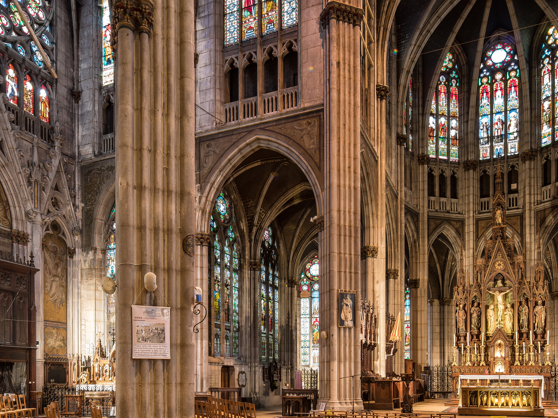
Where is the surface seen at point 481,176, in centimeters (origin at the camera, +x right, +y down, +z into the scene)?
(1079, -172, 3499)

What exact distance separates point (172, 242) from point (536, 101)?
90.0ft

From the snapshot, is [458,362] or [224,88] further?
[458,362]

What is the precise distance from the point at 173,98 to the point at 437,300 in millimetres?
29595

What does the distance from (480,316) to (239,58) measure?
13.1 metres

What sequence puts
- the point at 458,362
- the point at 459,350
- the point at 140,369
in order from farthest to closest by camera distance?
the point at 458,362 > the point at 459,350 > the point at 140,369

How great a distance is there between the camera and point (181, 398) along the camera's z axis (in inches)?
412

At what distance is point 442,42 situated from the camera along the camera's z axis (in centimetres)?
3366

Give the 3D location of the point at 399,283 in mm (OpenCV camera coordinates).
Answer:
(5370, 3313, 29275)

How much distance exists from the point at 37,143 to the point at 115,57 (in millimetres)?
12838

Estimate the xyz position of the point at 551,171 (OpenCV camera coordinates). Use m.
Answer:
(13.09, -1.82, 31.58)

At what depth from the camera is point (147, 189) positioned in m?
10.8

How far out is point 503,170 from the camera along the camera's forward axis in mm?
33806

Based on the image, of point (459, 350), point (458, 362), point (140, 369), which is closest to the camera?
point (140, 369)

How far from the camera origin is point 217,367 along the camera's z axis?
2576 centimetres

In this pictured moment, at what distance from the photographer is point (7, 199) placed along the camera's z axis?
71.5ft

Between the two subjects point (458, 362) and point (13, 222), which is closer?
point (13, 222)

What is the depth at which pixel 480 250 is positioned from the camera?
34.0 metres

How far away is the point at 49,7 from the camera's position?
2557cm

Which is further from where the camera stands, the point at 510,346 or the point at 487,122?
the point at 487,122

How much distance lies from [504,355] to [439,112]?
15.9m

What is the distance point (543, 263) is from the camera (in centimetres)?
3348

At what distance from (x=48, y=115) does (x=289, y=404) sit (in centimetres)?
1451
